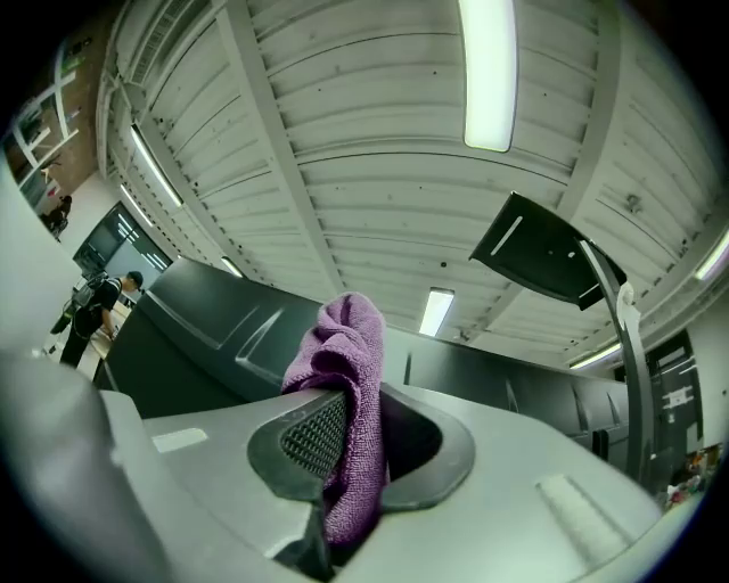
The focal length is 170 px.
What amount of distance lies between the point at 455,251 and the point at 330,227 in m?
1.21

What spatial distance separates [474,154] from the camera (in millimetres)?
766

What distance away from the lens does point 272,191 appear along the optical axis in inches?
56.83

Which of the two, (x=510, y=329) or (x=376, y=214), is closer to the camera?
(x=376, y=214)

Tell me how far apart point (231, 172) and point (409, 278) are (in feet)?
7.46

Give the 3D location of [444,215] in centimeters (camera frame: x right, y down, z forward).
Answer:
(61.7, -60.8, 118.8)

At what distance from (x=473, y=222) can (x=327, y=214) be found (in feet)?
4.15

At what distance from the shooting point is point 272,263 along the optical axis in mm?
2582

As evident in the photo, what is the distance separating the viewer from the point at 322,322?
12.8 centimetres

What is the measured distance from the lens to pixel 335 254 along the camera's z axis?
1974 millimetres

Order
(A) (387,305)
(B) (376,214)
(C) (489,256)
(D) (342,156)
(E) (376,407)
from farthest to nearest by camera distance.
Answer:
(A) (387,305) > (B) (376,214) > (D) (342,156) > (C) (489,256) > (E) (376,407)

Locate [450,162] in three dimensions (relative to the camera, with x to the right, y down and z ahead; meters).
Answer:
(0.543, -0.838, 0.865)

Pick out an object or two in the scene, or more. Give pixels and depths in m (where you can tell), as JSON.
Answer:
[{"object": "screen", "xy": [540, 248]}, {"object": "cloth", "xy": [341, 377], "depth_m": 0.093}]

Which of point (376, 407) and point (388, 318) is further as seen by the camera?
point (388, 318)

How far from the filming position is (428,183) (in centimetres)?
103.6

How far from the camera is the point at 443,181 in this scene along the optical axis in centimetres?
98.6

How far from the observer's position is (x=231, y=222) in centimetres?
200.0

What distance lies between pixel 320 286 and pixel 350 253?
40.74 inches
